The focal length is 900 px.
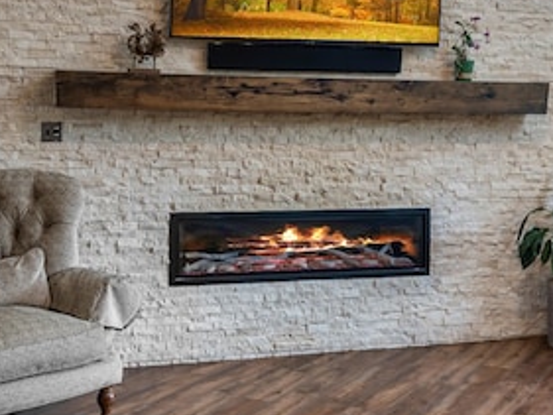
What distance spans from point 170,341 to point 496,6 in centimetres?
278

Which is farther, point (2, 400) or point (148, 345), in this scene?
point (148, 345)

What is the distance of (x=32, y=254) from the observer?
419cm

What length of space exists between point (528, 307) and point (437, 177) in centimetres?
102

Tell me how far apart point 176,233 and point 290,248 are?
675 mm

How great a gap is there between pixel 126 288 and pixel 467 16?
2.74 meters

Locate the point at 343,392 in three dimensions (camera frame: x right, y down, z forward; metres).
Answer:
(0.33, 0.91, 4.52)

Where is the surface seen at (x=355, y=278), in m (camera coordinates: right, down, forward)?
(0.47, 0.41, 5.33)

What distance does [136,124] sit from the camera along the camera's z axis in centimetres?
495

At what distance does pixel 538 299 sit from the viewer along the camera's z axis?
18.5 ft

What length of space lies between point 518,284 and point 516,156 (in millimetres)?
795

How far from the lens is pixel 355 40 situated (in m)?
5.13

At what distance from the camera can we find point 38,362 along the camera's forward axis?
142 inches

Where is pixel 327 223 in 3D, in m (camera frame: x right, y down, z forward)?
(0.30, 0.09, 5.28)

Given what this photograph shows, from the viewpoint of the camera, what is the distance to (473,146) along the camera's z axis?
545 cm

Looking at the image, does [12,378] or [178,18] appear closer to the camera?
[12,378]

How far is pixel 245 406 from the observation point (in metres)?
4.31

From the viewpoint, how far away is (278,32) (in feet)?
16.4

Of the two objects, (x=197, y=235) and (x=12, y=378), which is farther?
(x=197, y=235)

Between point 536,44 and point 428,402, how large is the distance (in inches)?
95.4

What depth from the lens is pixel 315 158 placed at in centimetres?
523
